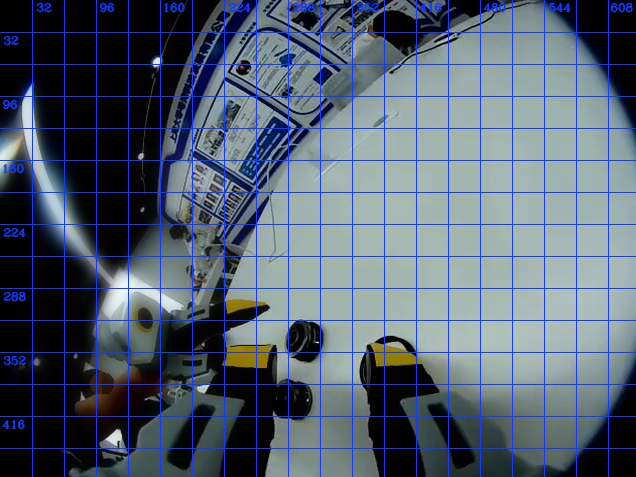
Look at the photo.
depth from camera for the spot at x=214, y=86 The camera is 171.3 cm from the spot at x=214, y=86.
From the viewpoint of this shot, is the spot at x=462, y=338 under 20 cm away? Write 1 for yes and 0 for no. 1
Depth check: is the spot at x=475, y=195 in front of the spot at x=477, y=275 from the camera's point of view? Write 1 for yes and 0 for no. 0
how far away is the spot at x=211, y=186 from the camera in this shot Looks like 293.3 cm.
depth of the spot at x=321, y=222 Roughly 35.3 cm from the viewpoint.
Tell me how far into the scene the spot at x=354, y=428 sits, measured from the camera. 10.5 cm or so.
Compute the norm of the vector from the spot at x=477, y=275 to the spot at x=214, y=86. Around 267.5 cm.
